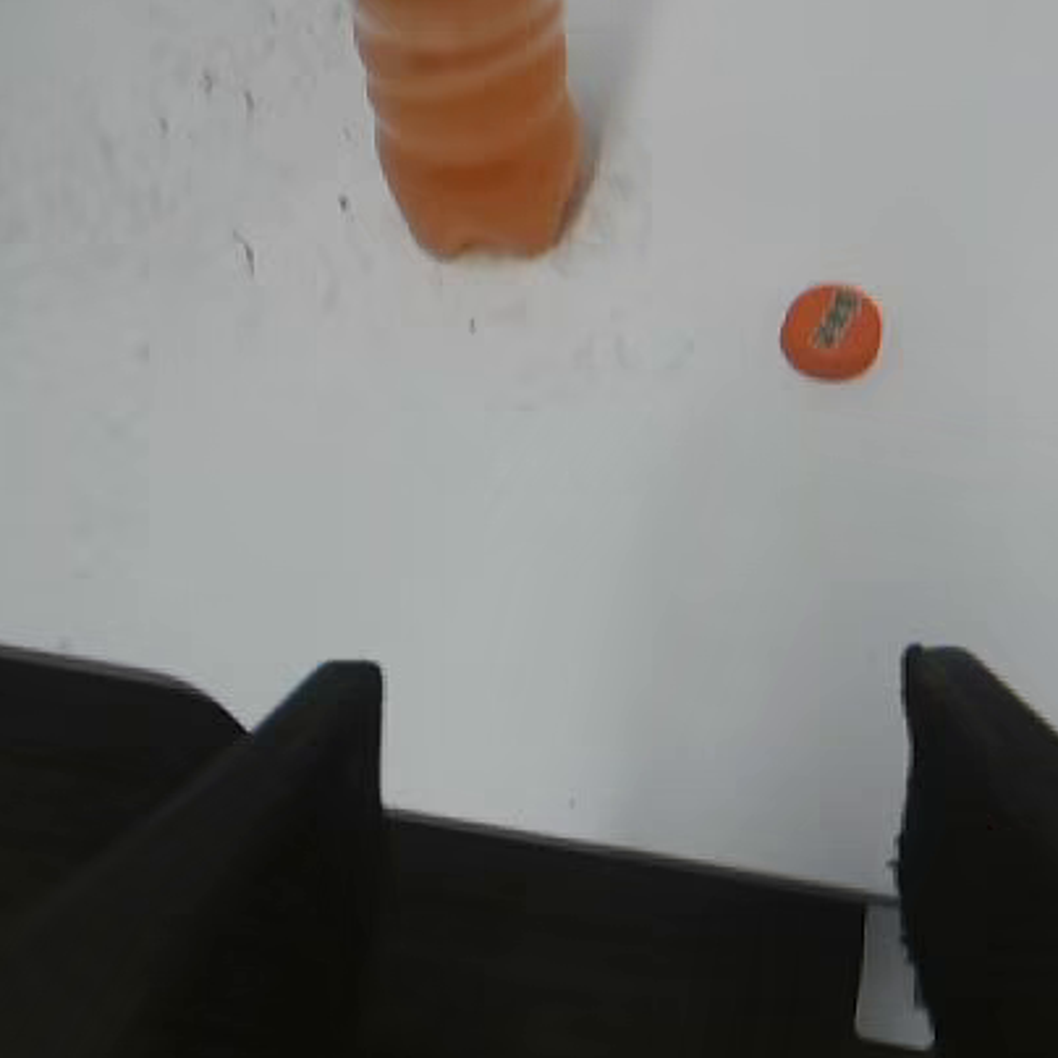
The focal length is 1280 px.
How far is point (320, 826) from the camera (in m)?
0.097
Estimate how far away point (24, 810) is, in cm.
32.7
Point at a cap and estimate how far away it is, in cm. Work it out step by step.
Pixel: (828, 331)
Edges: (781, 332), (883, 332)
Apparent span = 883 - 781 = 102 px
True span ~ 3.0 cm
Distance from the camera = focal length * true span / apparent span = 1280 * 3.0 / 102 = 37.6 cm
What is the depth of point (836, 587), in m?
0.343
